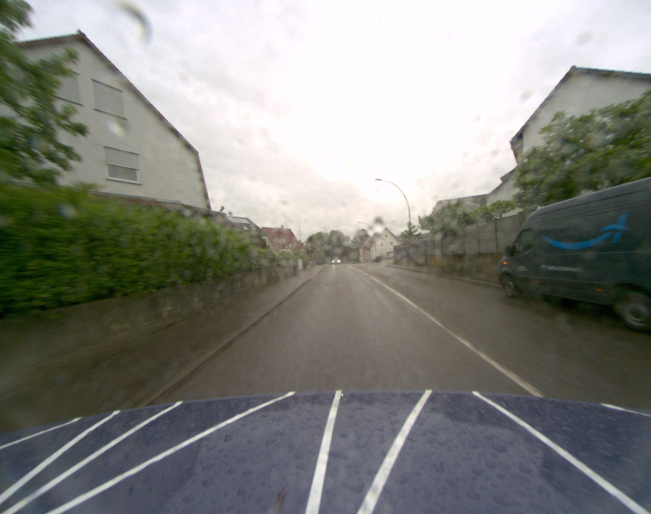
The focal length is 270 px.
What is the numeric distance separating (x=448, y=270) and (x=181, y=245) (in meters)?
18.1

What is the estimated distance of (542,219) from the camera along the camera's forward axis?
643 cm

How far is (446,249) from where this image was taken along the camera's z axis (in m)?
20.5

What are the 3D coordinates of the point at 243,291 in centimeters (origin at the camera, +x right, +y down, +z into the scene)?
(-315, 132, 1055)

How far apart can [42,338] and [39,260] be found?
1031mm

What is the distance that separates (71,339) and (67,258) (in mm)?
1175

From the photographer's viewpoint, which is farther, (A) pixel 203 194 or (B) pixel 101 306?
(A) pixel 203 194

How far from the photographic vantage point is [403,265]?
3123cm

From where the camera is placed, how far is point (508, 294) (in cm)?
810

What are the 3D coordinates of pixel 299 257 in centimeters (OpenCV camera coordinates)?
(-259, 5, 2812)

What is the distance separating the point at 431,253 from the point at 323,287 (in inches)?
558

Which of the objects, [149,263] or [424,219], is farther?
[424,219]

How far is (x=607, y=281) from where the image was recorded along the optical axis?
4728 millimetres

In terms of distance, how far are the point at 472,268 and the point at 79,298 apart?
1758 centimetres

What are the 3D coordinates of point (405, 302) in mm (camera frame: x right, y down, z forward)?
(2672, 1516, 8647)

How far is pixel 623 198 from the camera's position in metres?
4.46

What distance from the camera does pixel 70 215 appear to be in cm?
386

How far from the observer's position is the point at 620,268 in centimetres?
447

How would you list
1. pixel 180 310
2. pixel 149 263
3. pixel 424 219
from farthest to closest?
pixel 424 219, pixel 180 310, pixel 149 263

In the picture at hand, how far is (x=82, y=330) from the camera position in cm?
418

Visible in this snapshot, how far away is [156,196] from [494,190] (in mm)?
23946

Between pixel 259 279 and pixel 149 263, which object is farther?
pixel 259 279

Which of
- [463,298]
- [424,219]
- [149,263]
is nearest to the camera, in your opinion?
[149,263]
